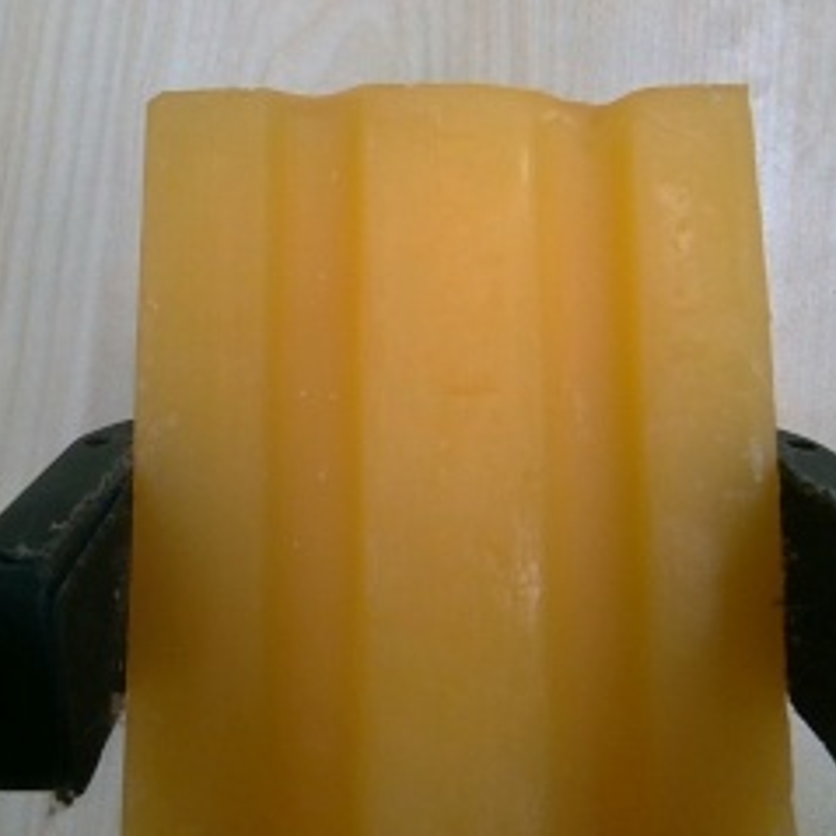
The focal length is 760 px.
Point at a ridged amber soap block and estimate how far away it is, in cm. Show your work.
Position in the image: (456, 627)
Edges: (138, 461), (771, 461)
Size in pixels = 771 − 138 = 633 px
True size ≈ 6.5 cm
Depth = focal length × true size ÷ size in pixels = 760 × 6.5 ÷ 633 = 7.8 cm
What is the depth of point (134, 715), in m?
0.08
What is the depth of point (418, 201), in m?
0.08
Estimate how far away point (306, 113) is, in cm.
8.2
